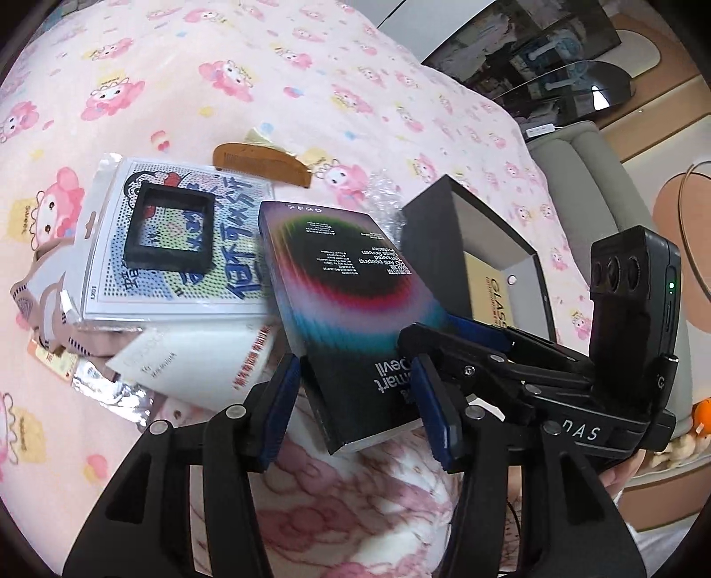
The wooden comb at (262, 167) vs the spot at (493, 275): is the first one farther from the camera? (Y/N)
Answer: N
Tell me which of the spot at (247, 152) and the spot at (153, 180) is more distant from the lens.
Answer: the spot at (247, 152)
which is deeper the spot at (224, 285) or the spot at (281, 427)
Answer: the spot at (224, 285)
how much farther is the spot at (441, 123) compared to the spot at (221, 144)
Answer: 378 mm
